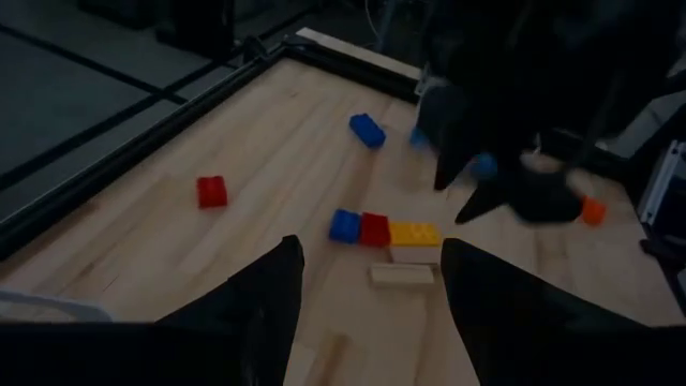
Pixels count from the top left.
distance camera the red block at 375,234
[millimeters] about 409 mm
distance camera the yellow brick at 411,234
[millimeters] about 423 mm
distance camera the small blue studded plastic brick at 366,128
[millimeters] about 573 mm
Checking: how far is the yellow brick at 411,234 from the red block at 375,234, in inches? about 1.8 in
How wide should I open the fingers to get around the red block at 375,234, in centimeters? about 3.4 cm
